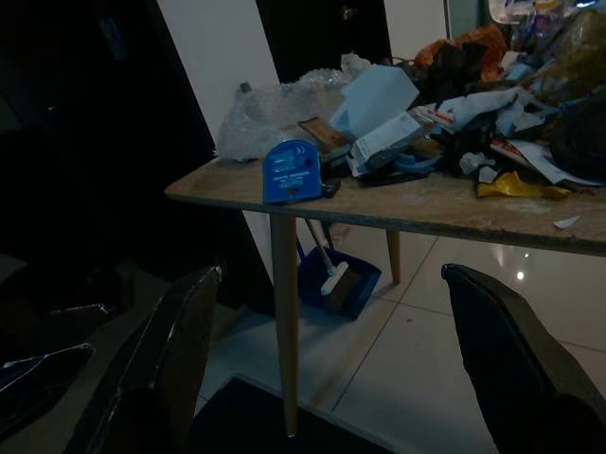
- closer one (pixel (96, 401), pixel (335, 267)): pixel (96, 401)
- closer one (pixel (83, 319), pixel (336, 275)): pixel (83, 319)
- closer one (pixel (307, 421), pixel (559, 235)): pixel (559, 235)
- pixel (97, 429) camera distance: 0.061m
